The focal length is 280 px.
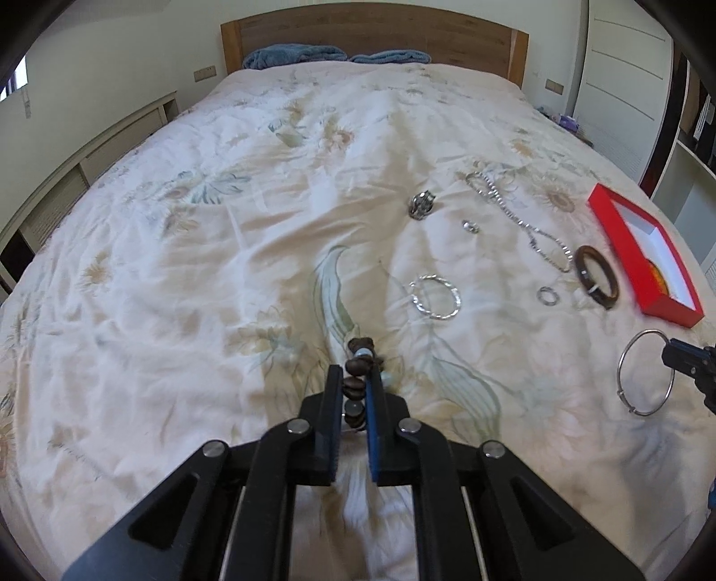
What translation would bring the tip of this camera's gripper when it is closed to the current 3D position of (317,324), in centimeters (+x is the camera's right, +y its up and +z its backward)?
(-2.3, 2.0, -4.4)

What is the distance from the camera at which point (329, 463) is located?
70 mm

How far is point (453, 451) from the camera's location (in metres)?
0.069

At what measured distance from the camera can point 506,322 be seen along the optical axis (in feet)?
0.608

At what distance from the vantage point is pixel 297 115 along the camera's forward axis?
1.569 feet

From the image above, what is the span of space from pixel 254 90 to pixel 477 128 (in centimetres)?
89.6

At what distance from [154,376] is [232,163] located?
29.0cm

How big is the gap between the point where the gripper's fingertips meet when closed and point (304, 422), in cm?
5.3

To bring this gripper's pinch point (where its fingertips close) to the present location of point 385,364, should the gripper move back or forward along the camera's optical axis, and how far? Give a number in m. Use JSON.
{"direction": "forward", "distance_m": 0.040}

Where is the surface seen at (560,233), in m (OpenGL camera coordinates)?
(0.233, 0.076, -0.241)

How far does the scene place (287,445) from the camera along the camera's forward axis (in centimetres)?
7.0

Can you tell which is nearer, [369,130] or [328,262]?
[328,262]

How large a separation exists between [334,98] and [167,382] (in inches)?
29.22

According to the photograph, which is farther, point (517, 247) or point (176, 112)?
point (176, 112)

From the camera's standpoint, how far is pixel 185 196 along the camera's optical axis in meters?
0.282

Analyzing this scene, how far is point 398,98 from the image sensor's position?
1.895 feet

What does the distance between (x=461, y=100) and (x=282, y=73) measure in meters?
0.802

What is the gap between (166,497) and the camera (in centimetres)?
4.3

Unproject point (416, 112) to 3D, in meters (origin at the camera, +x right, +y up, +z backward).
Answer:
(0.134, 0.408, -0.481)

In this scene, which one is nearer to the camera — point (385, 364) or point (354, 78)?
point (385, 364)

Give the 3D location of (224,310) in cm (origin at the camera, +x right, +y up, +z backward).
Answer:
(-9.0, -0.6, -17.5)

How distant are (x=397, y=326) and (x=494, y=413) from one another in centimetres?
8.8

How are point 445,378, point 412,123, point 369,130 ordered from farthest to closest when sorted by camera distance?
point 412,123 → point 369,130 → point 445,378

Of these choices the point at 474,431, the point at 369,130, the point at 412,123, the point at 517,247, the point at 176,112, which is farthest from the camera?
the point at 176,112

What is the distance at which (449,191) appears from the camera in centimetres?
28.5

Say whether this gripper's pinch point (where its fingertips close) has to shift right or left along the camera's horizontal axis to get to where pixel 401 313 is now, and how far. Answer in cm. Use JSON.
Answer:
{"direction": "right", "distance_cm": 3.4}

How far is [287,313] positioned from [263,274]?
42 millimetres
